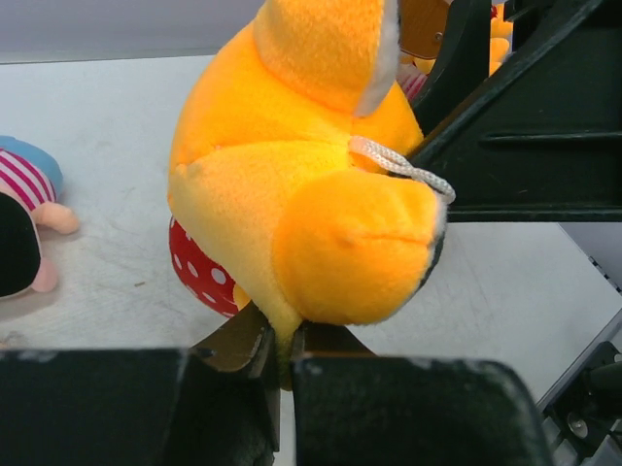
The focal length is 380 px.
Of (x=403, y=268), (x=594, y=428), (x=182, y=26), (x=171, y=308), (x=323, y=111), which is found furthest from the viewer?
(x=182, y=26)

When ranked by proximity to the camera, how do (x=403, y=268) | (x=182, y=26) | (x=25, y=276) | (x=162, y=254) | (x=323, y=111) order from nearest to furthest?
(x=403, y=268)
(x=323, y=111)
(x=25, y=276)
(x=162, y=254)
(x=182, y=26)

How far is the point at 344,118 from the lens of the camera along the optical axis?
3.90 inches

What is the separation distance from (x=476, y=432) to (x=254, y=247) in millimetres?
72

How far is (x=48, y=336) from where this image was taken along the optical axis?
1.125 feet

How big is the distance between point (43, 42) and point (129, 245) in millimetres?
343

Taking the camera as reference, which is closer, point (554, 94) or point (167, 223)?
point (554, 94)

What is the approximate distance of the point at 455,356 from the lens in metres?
0.483

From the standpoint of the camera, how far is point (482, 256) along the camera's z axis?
1.968 ft

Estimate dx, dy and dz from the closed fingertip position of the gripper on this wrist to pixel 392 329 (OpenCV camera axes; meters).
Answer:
(0.108, 0.097, 0.323)

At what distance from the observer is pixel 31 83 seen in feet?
1.579

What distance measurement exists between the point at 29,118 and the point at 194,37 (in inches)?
11.92

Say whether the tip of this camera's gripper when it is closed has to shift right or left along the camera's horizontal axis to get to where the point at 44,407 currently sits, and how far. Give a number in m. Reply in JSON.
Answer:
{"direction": "left", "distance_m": 0.017}

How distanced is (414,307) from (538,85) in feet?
1.389

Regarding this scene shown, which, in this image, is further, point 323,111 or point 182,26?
point 182,26

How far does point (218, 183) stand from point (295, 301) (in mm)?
36

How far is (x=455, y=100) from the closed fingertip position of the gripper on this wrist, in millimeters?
107

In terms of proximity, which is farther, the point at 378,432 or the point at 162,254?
the point at 162,254

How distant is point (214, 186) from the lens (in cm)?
9.8

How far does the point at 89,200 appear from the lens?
42.5 centimetres

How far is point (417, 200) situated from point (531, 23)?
0.143 metres

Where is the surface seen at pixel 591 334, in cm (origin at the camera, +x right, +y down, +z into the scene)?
(44.2, 15.2, 59.1)

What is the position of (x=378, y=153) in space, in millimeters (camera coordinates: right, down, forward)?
(18, -22, 99)

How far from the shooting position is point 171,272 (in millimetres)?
414

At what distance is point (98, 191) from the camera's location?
434 millimetres

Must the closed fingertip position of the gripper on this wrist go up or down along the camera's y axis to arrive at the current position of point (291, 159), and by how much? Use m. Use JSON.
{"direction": "up", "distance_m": 0.036}

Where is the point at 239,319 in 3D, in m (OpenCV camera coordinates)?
(-0.017, 0.021, 0.096)
